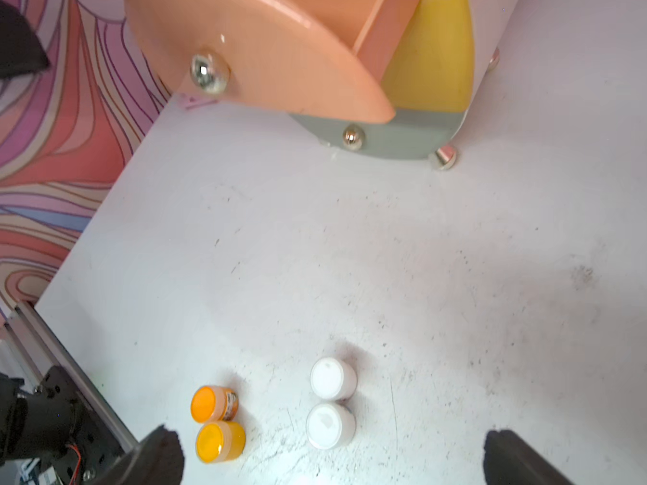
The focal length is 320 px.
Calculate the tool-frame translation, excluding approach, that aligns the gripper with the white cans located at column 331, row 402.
Left 0.7 centimeters, down 13.8 centimeters.
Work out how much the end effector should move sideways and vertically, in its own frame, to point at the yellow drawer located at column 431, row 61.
Right 6.2 centimeters, up 10.5 centimeters.
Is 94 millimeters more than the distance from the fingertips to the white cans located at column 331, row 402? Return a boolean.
False
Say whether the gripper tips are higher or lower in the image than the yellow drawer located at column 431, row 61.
Lower.
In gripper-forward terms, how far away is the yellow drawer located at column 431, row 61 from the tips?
Approximately 19.4 centimeters.
